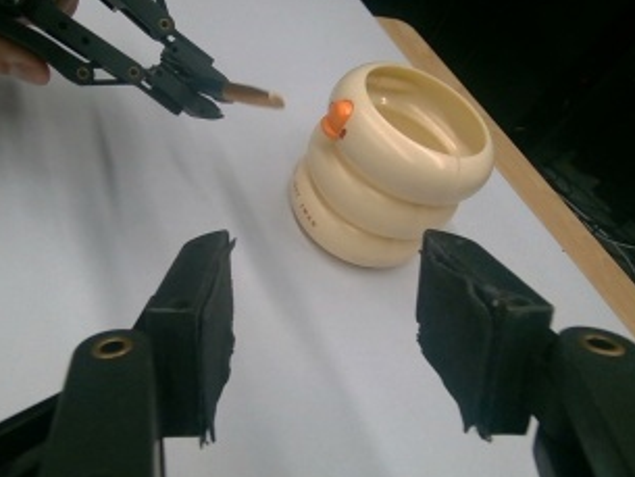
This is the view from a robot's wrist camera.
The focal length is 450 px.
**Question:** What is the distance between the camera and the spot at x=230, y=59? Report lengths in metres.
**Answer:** 0.393 m

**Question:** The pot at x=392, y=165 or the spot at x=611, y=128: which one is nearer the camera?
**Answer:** the pot at x=392, y=165

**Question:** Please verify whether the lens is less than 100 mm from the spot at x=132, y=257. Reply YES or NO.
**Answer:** NO

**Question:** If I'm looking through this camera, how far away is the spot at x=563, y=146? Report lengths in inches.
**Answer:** 59.9 in

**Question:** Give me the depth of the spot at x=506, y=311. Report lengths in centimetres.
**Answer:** 7.1 cm

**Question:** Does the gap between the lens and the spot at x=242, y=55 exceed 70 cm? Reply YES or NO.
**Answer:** NO

